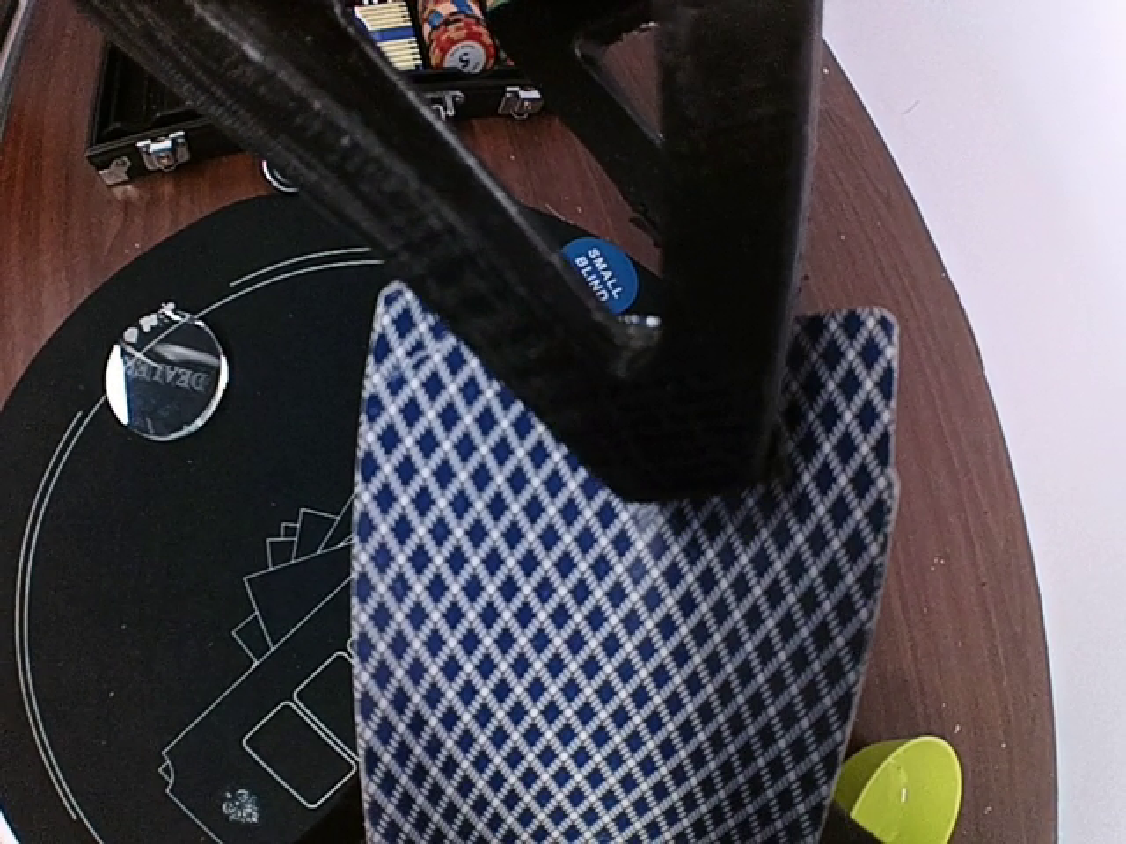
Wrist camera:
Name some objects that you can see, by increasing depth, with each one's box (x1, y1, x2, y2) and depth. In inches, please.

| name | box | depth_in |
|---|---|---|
| black poker mat | [0, 197, 391, 844] | 8.5 |
| yellow-green cup | [834, 737, 962, 844] | 11.7 |

